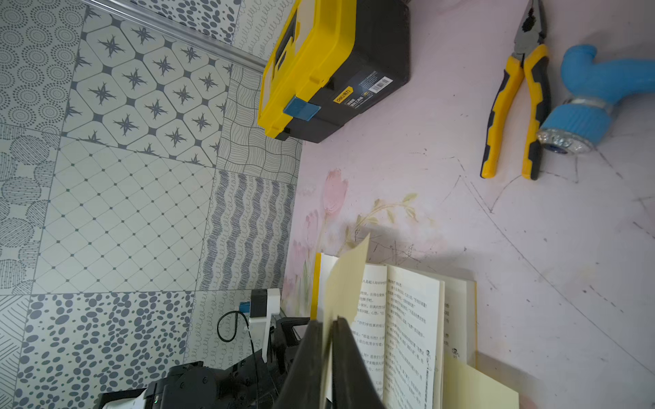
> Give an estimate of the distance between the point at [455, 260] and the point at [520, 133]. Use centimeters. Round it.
~15 cm
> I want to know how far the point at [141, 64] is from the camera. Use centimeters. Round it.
~62 cm
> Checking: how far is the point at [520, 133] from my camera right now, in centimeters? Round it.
~24 cm
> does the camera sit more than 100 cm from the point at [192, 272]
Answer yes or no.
no
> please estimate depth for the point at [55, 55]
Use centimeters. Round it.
~54 cm
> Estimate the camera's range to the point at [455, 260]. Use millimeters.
~284 mm
